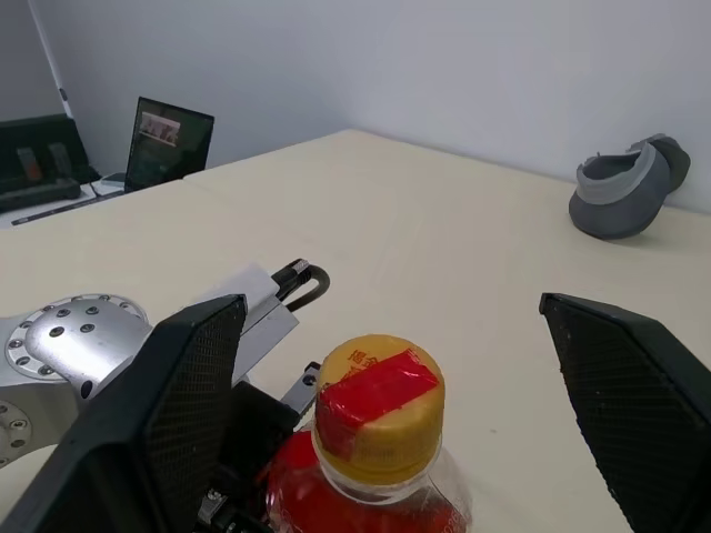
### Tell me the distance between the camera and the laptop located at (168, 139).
The depth is 89.9 cm.

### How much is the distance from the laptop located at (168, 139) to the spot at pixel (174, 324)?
Best guess: 93.1 cm.

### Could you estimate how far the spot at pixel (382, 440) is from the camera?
Around 9.0 cm.

